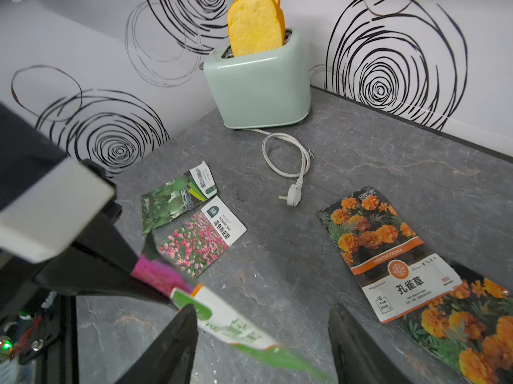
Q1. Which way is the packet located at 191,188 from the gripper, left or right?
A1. left

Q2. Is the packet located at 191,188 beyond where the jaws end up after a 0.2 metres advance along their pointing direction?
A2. Yes.

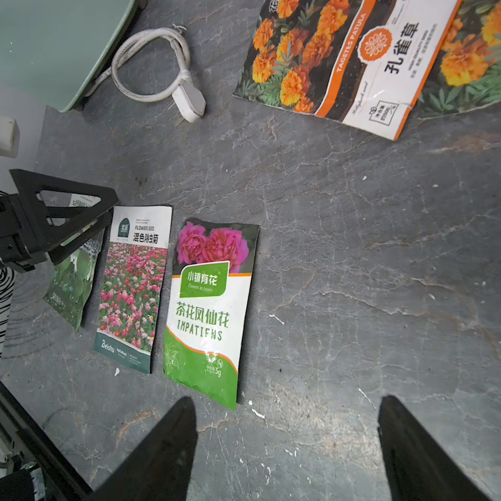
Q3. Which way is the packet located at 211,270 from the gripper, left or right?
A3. left

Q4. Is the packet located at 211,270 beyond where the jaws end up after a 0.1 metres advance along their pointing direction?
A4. Yes.

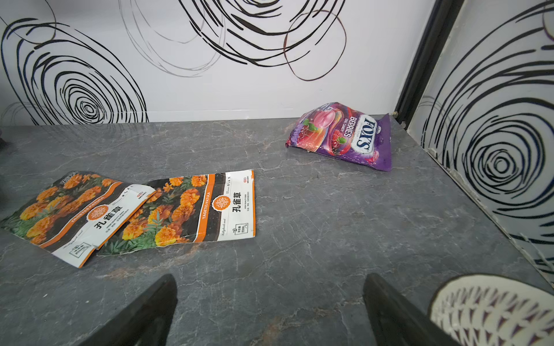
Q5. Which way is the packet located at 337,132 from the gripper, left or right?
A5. right

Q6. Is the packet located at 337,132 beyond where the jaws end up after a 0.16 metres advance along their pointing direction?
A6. Yes.

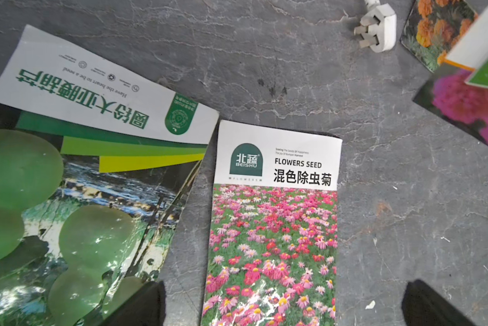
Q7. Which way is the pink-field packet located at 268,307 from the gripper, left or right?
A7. left

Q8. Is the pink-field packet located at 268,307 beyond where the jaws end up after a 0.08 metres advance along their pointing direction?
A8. No.

